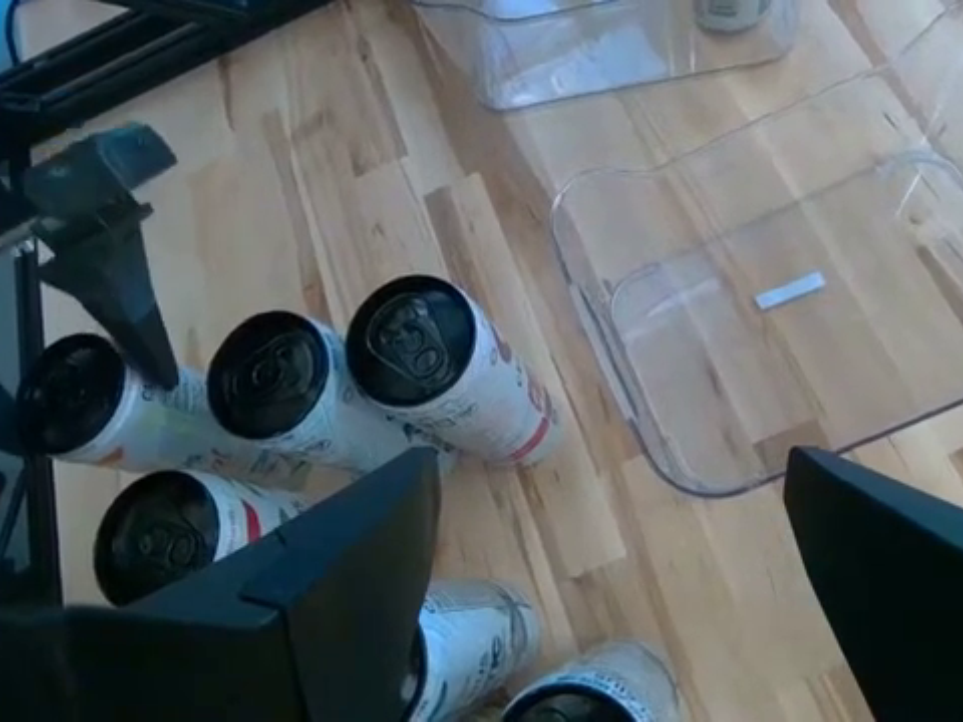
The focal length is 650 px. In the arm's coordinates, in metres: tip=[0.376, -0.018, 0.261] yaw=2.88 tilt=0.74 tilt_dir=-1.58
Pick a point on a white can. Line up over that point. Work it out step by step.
White can: pixel (616, 680)
Where the gripper would land: (688, 557)
Error right in the image ≈ -0.021 m
Error up in the image ≈ -0.046 m
Image right, in the arm's axes = (cos(yaw), sin(yaw)) = (cos(2.88), sin(2.88)) = (-0.966, 0.259)
Image up, in the arm's axes = (-sin(yaw), cos(yaw)) = (-0.259, -0.966)
Move = error right · image right + error up · image up = -0.021 · (-0.966, 0.259) + (-0.046) · (-0.259, -0.966) = (0.032, 0.039) m
New position = tip + move = (0.376, -0.018) + (0.032, 0.039) = (0.408, 0.021) m
Distance to move = √(0.032² + 0.039²) = 0.050 m
Lined up already (within 0.02 m)? 0.050 ≥ 0.02, so no
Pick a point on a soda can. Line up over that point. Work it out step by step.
Soda can: pixel (99, 418)
Where the gripper would land: (688, 557)
Error right in the image ≈ -0.235 m
Error up in the image ≈ 0.050 m
Image right, in the arm's axes = (cos(yaw), sin(yaw)) = (cos(2.88), sin(2.88)) = (-0.966, 0.259)
Image up, in the arm's axes = (-sin(yaw), cos(yaw)) = (-0.259, -0.966)
Move = error right · image right + error up · image up = -0.235 · (-0.966, 0.259) + 0.050 · (-0.259, -0.966) = (0.214, -0.109) m
New position = tip + move = (0.376, -0.018) + (0.214, -0.109) = (0.590, -0.127) m
Distance to move = √(0.214² + (-0.109)²) = 0.240 m
Lined up already (within 0.02 m)? 0.240 ≥ 0.02, so no
